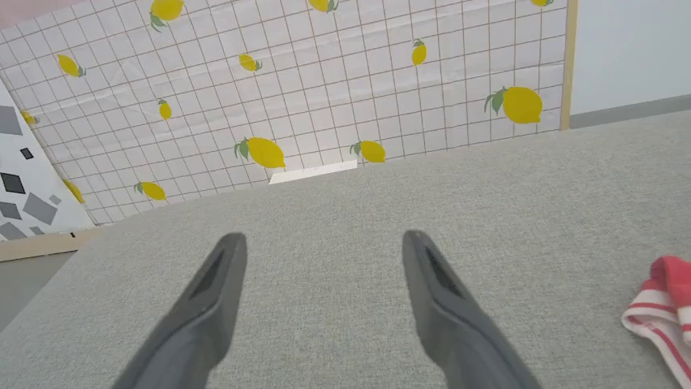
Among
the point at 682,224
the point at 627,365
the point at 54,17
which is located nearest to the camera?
the point at 627,365

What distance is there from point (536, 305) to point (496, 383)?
0.582 feet

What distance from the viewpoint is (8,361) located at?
0.971ft

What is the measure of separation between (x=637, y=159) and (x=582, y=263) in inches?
5.99

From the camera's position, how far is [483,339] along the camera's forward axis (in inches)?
3.45

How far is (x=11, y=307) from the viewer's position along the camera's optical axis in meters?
1.013

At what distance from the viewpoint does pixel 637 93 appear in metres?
1.113

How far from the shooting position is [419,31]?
0.855 meters

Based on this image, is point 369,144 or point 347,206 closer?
point 347,206

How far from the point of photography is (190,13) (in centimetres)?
83.1

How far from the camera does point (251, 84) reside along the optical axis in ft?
2.986

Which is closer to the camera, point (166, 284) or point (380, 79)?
point (166, 284)

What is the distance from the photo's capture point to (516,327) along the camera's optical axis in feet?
0.735

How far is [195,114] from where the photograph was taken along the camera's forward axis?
949 millimetres

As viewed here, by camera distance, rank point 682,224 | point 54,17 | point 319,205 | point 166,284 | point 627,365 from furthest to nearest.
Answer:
point 54,17, point 319,205, point 166,284, point 682,224, point 627,365

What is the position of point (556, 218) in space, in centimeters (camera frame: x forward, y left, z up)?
(29.7, -15.0, -1.8)

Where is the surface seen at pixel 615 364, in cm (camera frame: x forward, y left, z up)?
(19.6, -13.1, -8.2)

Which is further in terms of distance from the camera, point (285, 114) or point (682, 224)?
point (285, 114)

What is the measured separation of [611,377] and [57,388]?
344mm

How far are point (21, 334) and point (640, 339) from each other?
46.6cm

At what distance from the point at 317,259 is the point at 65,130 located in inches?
39.26

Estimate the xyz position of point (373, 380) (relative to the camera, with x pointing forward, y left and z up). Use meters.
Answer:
(0.214, -0.015, -0.102)

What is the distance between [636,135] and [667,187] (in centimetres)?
11.0
